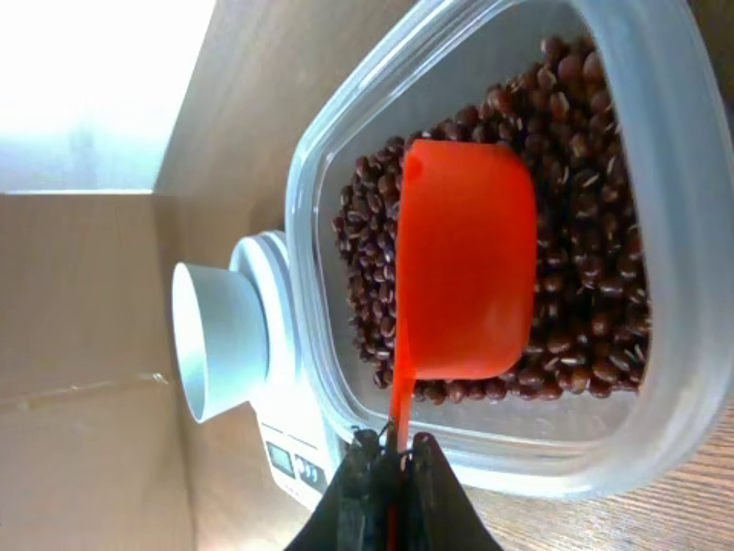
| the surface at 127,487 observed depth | 107.4 centimetres |
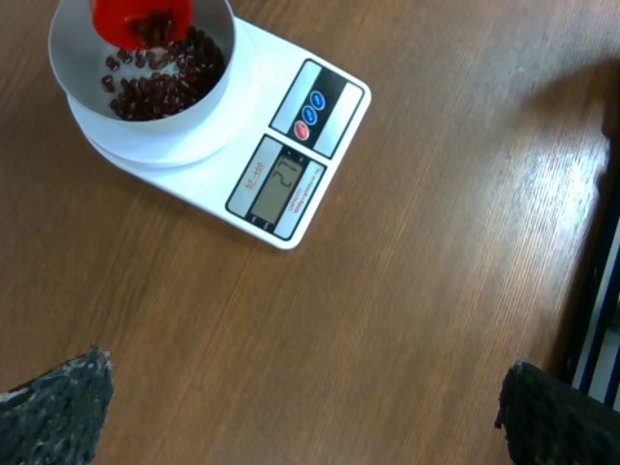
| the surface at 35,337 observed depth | 31.8 centimetres |
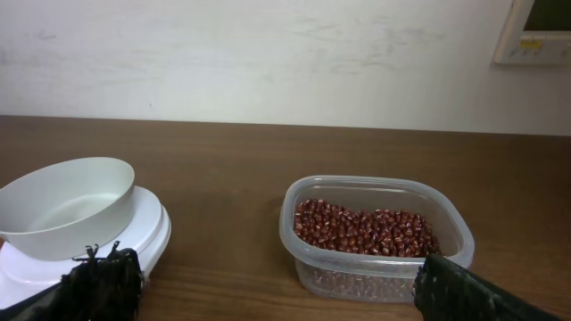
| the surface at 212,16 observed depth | 53.9 centimetres |
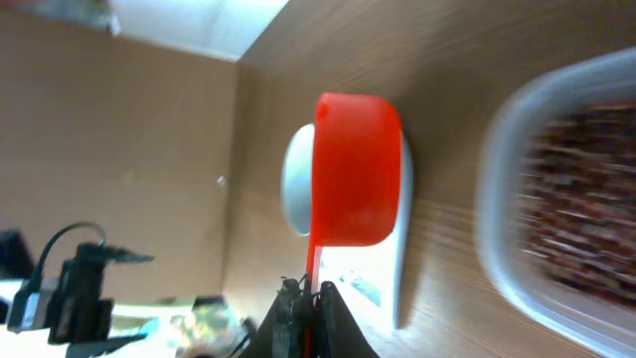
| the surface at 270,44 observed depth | 80.0 centimetres |
